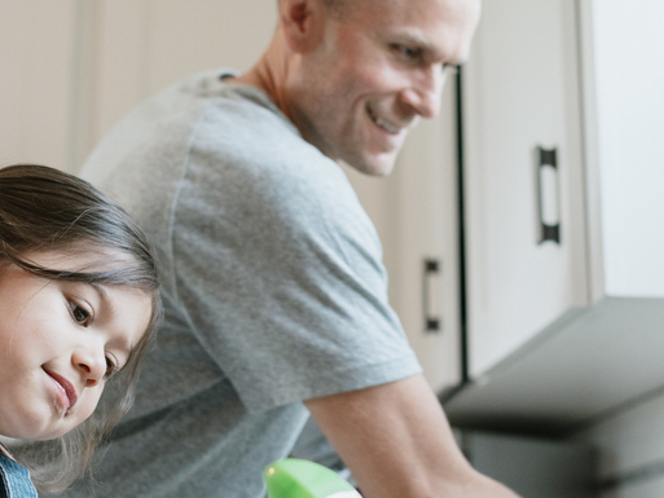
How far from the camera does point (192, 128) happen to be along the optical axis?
1.19 metres

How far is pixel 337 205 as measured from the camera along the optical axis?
1143mm

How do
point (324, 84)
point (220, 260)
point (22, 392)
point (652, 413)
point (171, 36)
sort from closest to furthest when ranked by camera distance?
1. point (22, 392)
2. point (220, 260)
3. point (324, 84)
4. point (652, 413)
5. point (171, 36)

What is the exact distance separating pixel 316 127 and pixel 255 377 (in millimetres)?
391

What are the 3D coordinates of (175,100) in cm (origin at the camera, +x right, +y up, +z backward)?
(-16, 15, -130)

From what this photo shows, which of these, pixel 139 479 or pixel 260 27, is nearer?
pixel 139 479

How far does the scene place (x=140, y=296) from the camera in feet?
2.85

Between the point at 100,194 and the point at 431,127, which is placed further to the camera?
the point at 431,127

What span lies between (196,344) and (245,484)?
17 centimetres

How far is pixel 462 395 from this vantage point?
2.12 m

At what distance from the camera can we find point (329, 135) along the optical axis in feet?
4.64

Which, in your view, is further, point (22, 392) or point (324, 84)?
point (324, 84)

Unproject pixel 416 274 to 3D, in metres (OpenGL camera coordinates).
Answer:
(0.17, -0.05, -2.48)

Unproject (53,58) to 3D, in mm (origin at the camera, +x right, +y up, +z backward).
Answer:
(-568, 387, -2606)

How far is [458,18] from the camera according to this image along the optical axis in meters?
1.39

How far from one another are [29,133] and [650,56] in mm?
1512

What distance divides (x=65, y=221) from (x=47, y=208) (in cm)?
2

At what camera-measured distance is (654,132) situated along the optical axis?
4.55ft

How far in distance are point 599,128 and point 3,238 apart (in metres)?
0.77

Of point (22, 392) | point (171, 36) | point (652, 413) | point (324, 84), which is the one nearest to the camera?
point (22, 392)

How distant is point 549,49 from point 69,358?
0.92 m

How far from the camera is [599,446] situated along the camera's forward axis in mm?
2226

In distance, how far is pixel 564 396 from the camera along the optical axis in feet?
6.67
